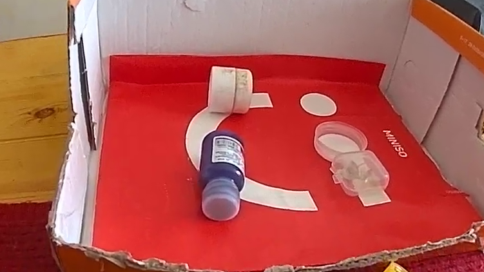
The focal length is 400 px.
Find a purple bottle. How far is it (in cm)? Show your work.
Position in the image: (221, 175)
Opposite edges: (199, 175), (244, 175)
Size in the image = 244 - 199 = 45 px
True size ≈ 2.6 cm
Distance from the camera = focal length · true size / size in the image = 400 · 2.6 / 45 = 23.1 cm
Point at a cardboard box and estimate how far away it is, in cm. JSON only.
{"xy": [439, 68], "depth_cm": 28.3}
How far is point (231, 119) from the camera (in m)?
0.306
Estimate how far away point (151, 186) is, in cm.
24.4
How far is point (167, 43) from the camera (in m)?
0.310
